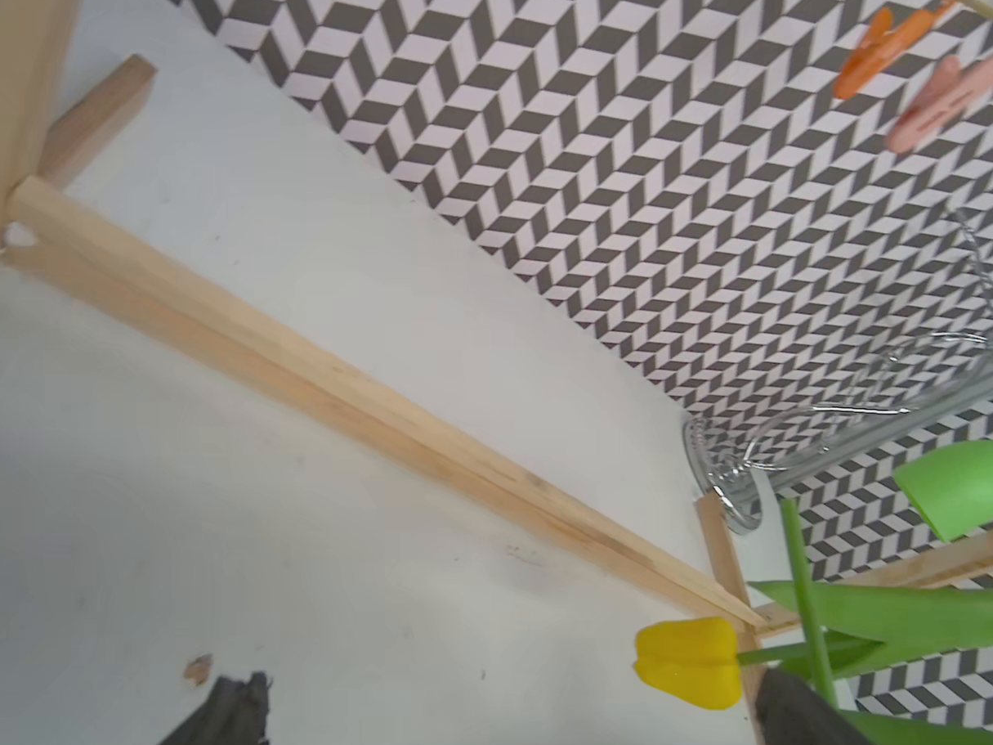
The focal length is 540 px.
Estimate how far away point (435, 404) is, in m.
0.385
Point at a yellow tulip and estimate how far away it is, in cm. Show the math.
Location: (688, 659)
Edges: (636, 671), (737, 662)
Span in the image = √((737 - 636)² + (671 - 662)²) = 101 px
Real span ≈ 4.3 cm
Distance = focal length · real span / span in the image = 540 · 4.3 / 101 = 23.0 cm
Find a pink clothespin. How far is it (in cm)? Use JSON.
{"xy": [935, 102], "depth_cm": 46.0}
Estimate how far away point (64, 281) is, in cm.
22.7
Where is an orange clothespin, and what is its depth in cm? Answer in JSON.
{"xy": [876, 51], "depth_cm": 43.1}
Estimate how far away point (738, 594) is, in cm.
53.3
